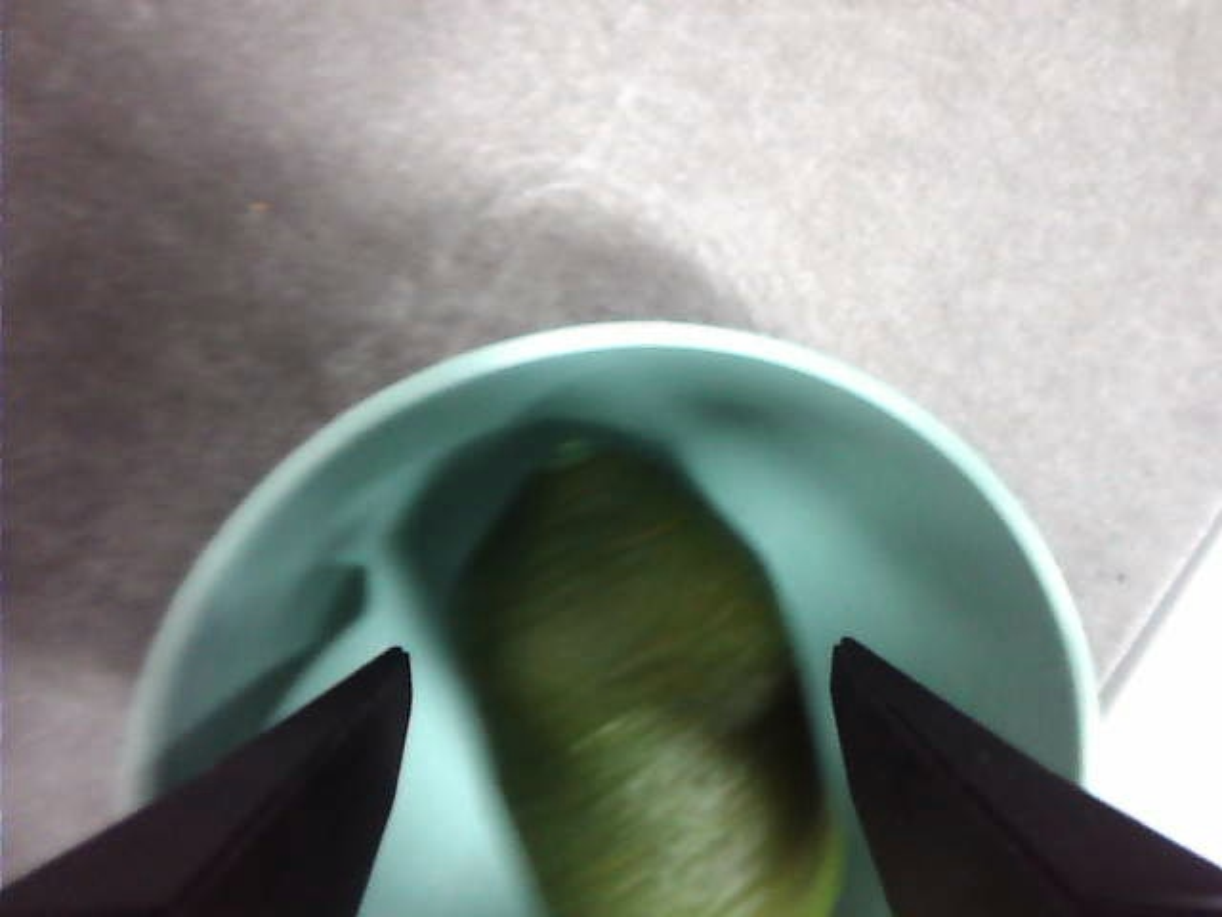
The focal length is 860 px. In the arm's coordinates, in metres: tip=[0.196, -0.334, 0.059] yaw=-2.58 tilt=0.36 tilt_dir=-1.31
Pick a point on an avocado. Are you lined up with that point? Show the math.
Avocado: at (642, 696)
Where the gripper would land: (632, 668)
Error right in the picture ≈ 0.000 m
Error up in the picture ≈ 0.000 m
Picture right, in the arm's axes = (cos(yaw), sin(yaw)) = (cos(-2.58), sin(-2.58)) = (-0.846, -0.533)
Picture up, in the arm's axes = (-sin(yaw), cos(yaw)) = (0.533, -0.846)
Move = error right · picture right + error up · picture up = 0.000 · (-0.846, -0.533) + 0.000 · (0.533, -0.846) = (0.000, 0.000) m
Target = tip + move = (0.196, -0.334) + (0.000, 0.000) = (0.196, -0.334) m
Distance to move = √(0.000² + 0.000²) = 0.000 m
Lined up (within 0.02 m)? 0.000 < 0.02, so yes
